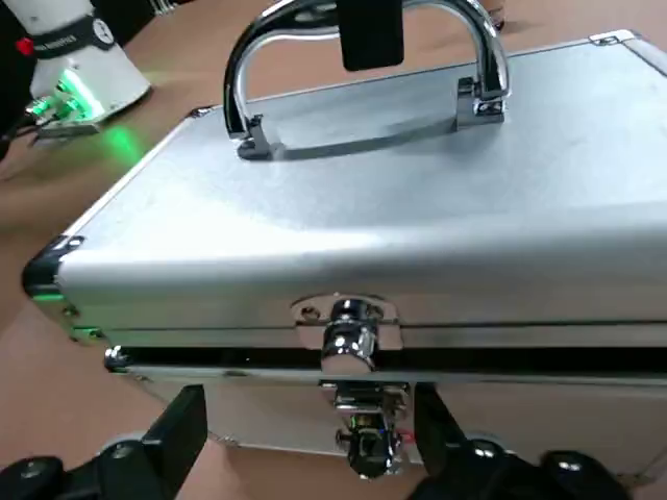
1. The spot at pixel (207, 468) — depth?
around 26.0 cm
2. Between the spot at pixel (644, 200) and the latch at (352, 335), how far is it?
around 8.3 cm
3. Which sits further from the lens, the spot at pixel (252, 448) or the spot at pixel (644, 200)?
the spot at pixel (252, 448)
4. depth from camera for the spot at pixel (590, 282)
around 10.2 cm
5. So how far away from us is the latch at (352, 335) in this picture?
around 11.2 cm
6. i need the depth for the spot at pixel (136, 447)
around 10.2 cm
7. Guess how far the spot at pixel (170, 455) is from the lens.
around 11.3 cm
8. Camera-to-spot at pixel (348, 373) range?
around 11.5 cm
